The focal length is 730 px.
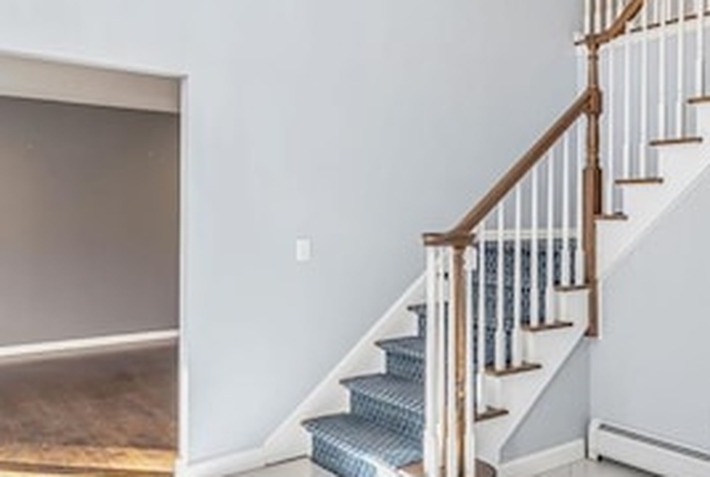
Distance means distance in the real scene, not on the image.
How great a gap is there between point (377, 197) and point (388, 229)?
211 millimetres

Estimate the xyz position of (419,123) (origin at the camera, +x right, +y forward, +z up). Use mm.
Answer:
(434, 4691, 739)

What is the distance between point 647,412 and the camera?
365cm

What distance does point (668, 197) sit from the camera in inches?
137

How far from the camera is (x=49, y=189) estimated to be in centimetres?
776

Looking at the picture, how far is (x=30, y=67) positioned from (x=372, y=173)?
251 centimetres

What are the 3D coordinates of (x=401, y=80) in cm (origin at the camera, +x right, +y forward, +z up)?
(31, 461, 99)

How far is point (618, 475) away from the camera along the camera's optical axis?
369 centimetres

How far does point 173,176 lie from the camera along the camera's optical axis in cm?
842

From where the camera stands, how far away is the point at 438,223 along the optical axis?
480 cm

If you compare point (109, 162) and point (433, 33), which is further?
point (109, 162)

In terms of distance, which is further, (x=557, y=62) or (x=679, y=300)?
(x=557, y=62)

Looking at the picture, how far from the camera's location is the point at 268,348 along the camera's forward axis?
14.1 ft

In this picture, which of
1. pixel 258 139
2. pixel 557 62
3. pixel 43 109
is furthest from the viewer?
pixel 43 109

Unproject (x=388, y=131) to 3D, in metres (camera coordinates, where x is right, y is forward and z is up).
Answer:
(0.23, 4.58, 0.67)

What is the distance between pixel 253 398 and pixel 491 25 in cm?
281

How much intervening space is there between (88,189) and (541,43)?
4782 millimetres

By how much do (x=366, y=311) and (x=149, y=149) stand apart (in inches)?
174

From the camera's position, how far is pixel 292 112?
4.28 meters

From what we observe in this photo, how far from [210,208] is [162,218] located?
4397 millimetres

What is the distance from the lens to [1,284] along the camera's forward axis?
7.56 metres

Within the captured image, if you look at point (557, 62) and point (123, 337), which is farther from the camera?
point (123, 337)

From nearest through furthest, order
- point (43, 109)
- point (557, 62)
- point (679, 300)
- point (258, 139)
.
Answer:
point (679, 300) → point (258, 139) → point (557, 62) → point (43, 109)
